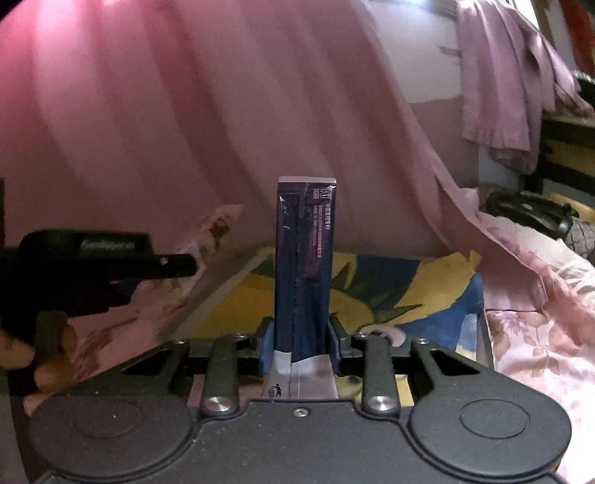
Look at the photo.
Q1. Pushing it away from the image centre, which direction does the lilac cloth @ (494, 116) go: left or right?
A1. right

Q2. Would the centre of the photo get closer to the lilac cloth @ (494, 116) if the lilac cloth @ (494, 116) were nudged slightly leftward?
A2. yes

